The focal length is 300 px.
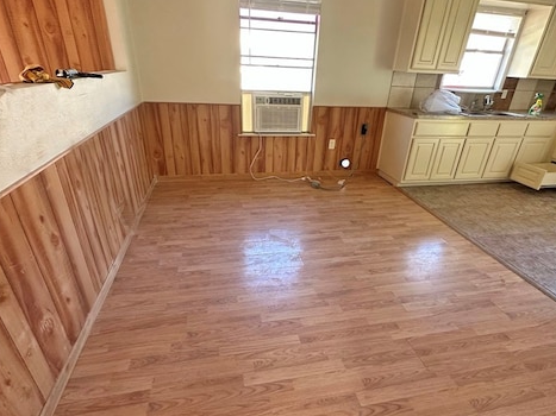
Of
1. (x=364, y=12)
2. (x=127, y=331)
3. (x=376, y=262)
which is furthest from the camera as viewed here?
(x=364, y=12)

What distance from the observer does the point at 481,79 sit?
3.80m

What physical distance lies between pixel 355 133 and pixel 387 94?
0.58m

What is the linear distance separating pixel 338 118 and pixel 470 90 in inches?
67.1

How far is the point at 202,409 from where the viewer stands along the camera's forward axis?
4.07 feet

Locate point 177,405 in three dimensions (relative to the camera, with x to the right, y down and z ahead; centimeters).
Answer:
(-41, 82, 125)

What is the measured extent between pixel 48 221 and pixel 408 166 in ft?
10.9

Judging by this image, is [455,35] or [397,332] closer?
[397,332]

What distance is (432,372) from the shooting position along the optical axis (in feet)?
4.60

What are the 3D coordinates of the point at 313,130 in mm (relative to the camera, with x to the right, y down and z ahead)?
(438, -936, 3680)

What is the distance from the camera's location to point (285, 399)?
4.19ft

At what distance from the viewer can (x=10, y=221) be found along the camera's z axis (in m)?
1.09

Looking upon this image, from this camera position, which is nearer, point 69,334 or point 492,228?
point 69,334

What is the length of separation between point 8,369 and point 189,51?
2978 millimetres

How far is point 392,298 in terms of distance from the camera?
185 centimetres

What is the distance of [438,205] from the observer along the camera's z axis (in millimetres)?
3148

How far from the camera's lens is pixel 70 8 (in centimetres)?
209

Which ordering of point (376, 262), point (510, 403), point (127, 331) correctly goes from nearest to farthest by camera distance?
point (510, 403) → point (127, 331) → point (376, 262)

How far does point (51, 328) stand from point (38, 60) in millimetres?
1662

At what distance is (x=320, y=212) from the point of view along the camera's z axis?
2.96 m

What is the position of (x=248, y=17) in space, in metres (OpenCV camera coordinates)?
(-0.29, -1.90, 3.10)

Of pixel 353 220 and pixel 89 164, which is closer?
pixel 89 164

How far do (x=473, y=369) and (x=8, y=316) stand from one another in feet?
6.35
